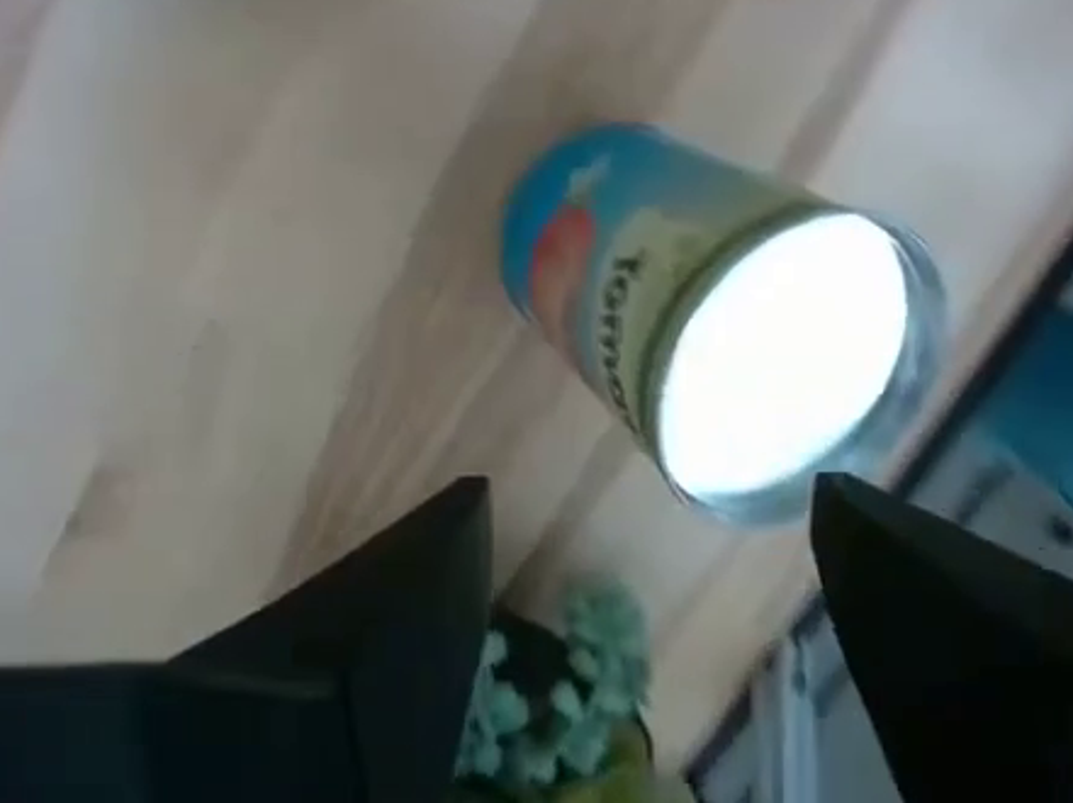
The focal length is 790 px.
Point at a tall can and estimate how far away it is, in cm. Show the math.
Location: (736, 305)
Endpoints: (653, 457), (766, 177)
Apparent span = √((766 − 653)² + (457 − 177)²) = 302 px
Physical span ≈ 5.8 cm
Distance = focal length × physical span / apparent span = 790 × 5.8 / 302 = 15.2 cm
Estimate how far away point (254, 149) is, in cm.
18.9
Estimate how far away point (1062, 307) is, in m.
0.333
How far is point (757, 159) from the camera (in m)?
0.245
